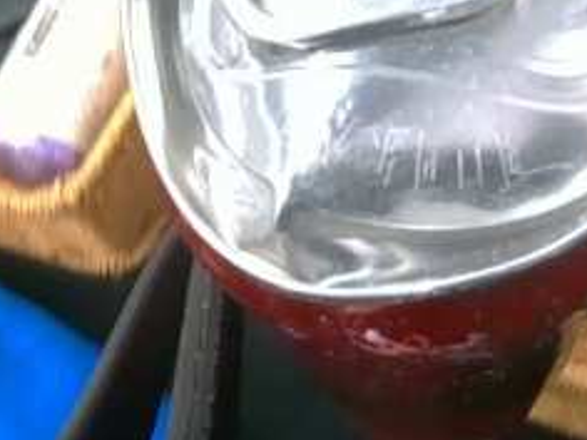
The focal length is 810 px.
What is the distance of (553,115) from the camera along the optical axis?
7.2 centimetres

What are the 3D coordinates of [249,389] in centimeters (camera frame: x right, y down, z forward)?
(-1.7, 7.1, 33.9)

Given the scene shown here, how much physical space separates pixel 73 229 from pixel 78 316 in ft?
0.17

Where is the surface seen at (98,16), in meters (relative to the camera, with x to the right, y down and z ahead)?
(-0.084, -0.089, 0.369)

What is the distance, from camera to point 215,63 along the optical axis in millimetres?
82

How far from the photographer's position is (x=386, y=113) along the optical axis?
0.247 feet

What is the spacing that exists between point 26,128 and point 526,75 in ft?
1.02

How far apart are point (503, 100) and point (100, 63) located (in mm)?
312

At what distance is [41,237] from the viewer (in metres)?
0.36

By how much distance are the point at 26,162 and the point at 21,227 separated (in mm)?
28

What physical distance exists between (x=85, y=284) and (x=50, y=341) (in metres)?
0.04

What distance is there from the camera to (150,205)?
0.37 meters

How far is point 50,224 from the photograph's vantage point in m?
0.34

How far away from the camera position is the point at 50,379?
32.9cm

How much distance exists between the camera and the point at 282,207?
7.5 centimetres

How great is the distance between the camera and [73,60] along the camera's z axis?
0.36m

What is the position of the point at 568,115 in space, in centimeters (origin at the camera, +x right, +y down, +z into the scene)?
(2.5, -0.9, 7.2)
